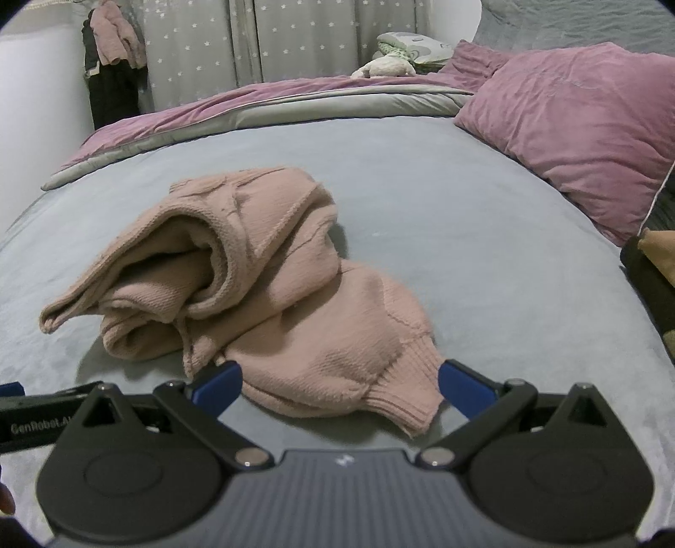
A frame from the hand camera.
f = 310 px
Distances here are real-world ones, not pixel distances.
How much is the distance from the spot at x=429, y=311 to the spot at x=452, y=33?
My estimate is 2164 mm.
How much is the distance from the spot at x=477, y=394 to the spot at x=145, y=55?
My estimate is 2848 mm.
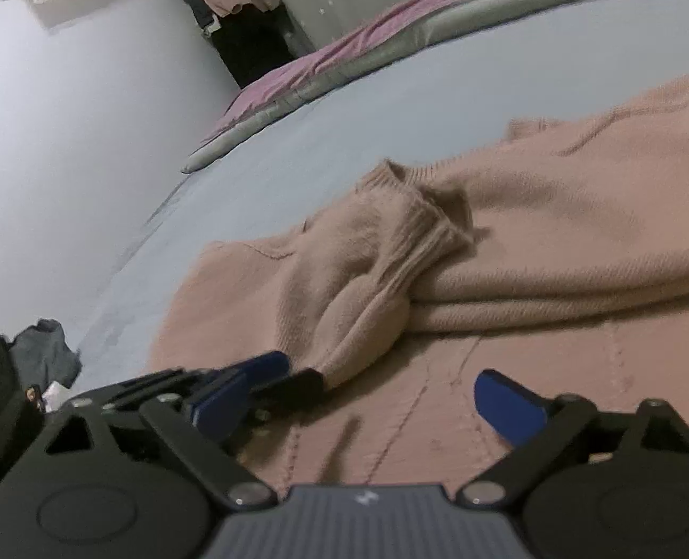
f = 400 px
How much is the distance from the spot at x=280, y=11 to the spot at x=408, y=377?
My estimate is 2648 mm.
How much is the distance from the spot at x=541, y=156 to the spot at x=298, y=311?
My estimate is 204 mm.
